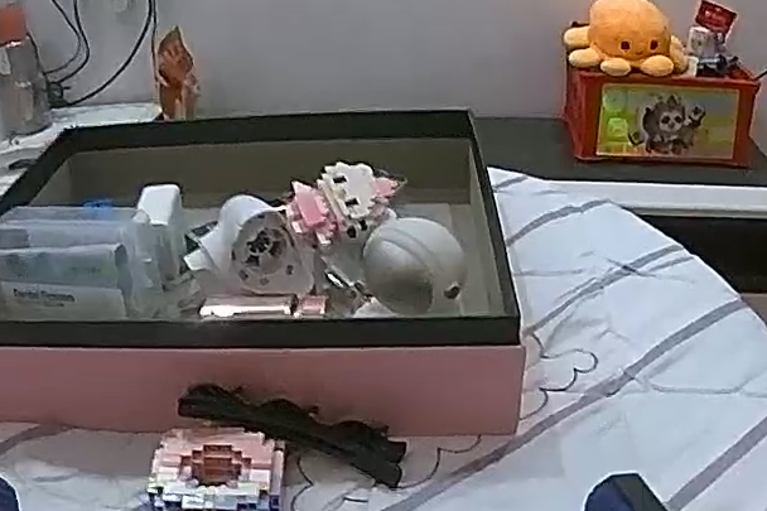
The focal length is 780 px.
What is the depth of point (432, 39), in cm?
142.3
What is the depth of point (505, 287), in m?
0.333
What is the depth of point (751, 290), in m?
1.132
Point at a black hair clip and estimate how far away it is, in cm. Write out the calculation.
Pixel: (356, 443)
Edges: (190, 389), (401, 463)
Apparent span = √((401 - 190)² + (463 - 389)²) = 224 px
Physical span ≈ 9.1 cm
Distance = focal length · physical span / apparent span = 780 · 9.1 / 224 = 31.7 cm
